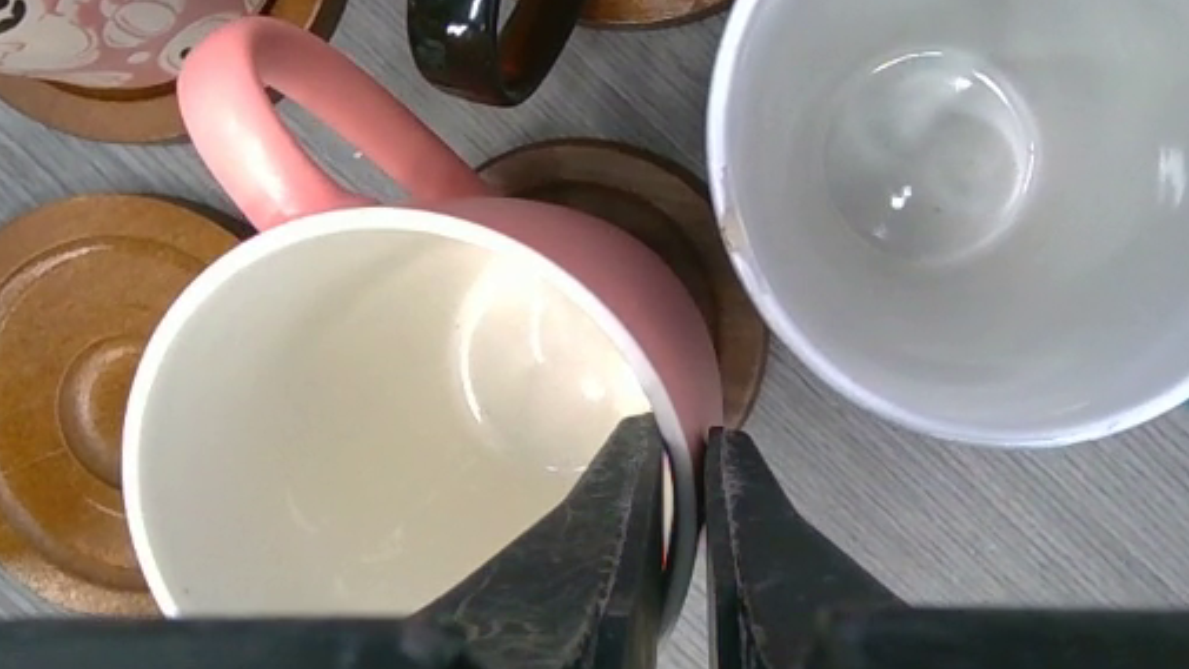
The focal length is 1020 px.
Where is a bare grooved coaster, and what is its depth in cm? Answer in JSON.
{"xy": [60, 293], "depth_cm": 24.8}
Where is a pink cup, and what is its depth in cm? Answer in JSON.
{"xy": [399, 363], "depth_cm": 18.0}
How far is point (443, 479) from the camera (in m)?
0.186
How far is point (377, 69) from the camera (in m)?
0.244
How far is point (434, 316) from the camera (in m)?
0.183
